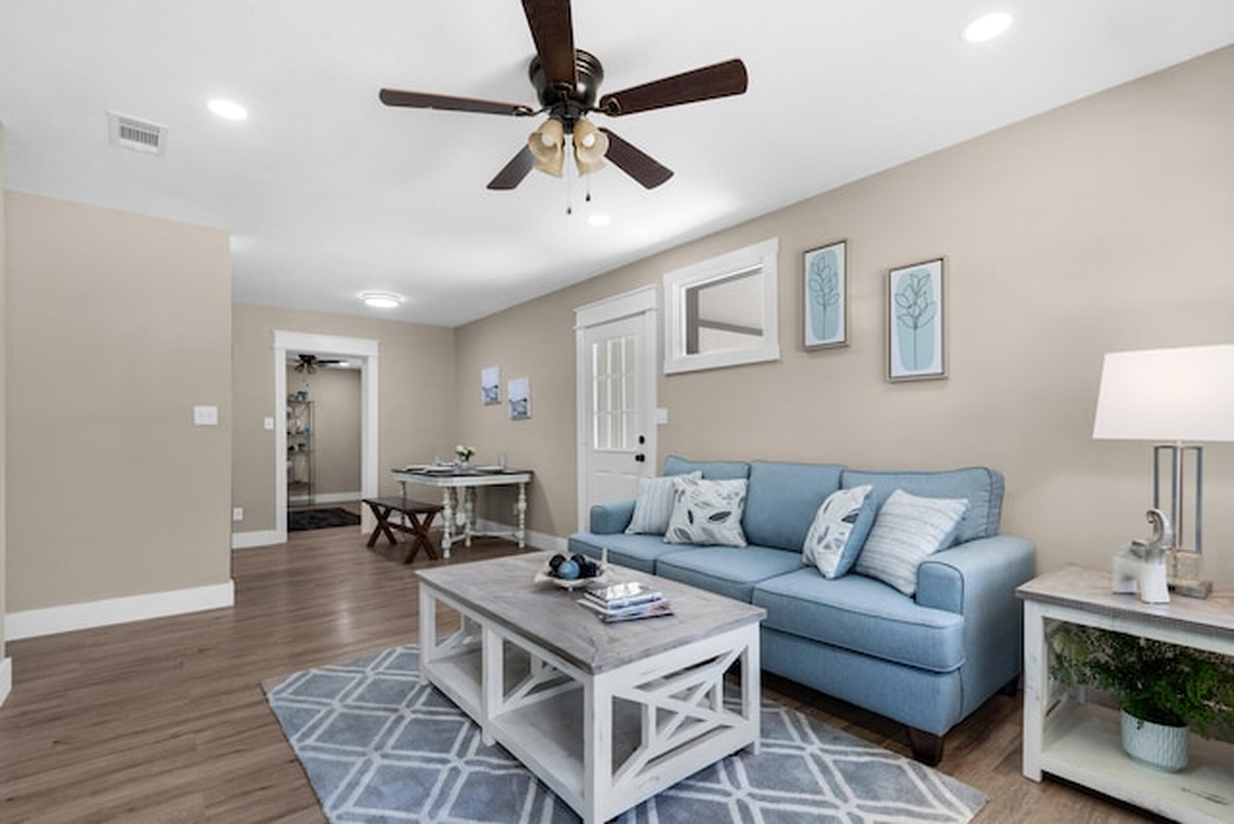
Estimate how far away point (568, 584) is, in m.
2.24
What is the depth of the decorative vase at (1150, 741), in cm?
176.4
